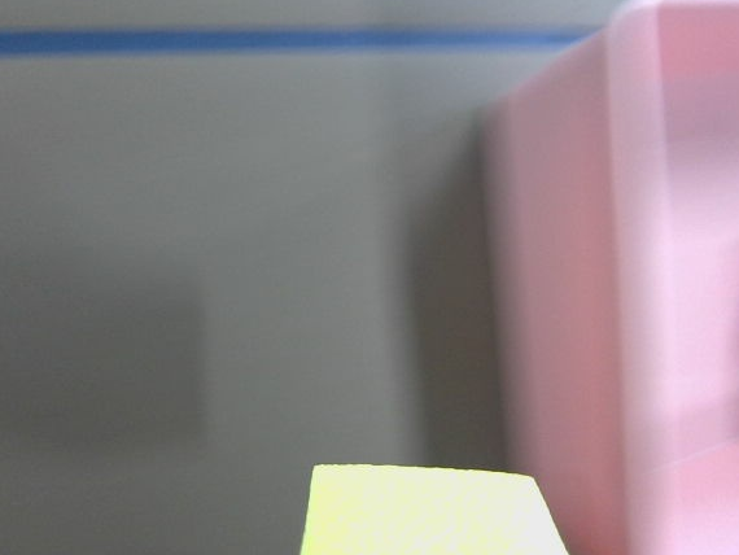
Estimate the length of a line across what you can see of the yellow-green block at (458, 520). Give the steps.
Physical size ~ 4.5 cm
Opposite edges: (306, 520), (551, 520)
Size in pixels = 551 - 306 = 245 px
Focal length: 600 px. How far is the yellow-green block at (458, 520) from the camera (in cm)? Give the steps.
Depth = focal length * physical size / size in pixels = 600 * 4.5 / 245 = 11.0 cm
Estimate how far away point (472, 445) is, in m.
0.300
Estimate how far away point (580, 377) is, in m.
0.259
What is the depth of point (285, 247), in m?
0.264
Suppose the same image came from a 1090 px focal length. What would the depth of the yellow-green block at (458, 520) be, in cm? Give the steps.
Depth = focal length * physical size / size in pixels = 1090 * 4.5 / 245 = 20.0 cm
